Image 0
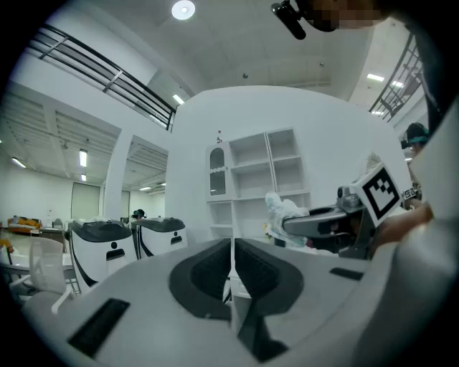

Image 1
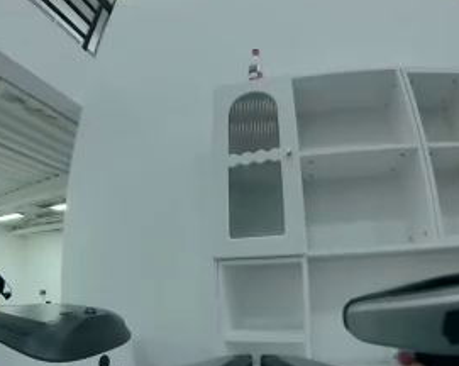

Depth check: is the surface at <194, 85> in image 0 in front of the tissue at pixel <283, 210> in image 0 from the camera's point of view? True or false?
False.
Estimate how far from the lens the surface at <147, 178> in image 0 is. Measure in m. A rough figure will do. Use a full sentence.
From where the picture was taken, the surface at <147, 178> in image 0 is about 4.3 meters away.
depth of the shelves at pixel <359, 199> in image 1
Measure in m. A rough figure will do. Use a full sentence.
The camera's distance to the shelves at pixel <359, 199> in image 1 comes out to 0.9 meters.
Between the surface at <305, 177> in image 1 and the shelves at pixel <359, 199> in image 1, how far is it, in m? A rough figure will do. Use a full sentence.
The Euclidean distance from the shelves at pixel <359, 199> in image 1 to the surface at <305, 177> in image 1 measures 0.2 meters.
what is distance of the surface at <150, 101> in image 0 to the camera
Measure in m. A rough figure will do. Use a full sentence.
Measured from the camera, the surface at <150, 101> in image 0 is 1.8 meters away.
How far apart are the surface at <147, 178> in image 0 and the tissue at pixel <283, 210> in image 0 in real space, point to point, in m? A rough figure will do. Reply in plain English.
Straight-line distance, the surface at <147, 178> in image 0 to the tissue at pixel <283, 210> in image 0: 5.7 meters.
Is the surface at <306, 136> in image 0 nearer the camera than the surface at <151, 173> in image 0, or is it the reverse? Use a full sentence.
The surface at <306, 136> in image 0 and the surface at <151, 173> in image 0 differ in depth, and the closer of them is the surface at <306, 136> in image 0.
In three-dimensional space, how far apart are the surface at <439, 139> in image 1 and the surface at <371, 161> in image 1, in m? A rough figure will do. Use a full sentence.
Going straight from the surface at <439, 139> in image 1 to the surface at <371, 161> in image 1 covers 0.4 meters.
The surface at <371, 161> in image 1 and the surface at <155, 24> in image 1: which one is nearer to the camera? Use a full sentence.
Of the surface at <371, 161> in image 1 and the surface at <155, 24> in image 1, nearest the camera position is the surface at <371, 161> in image 1.
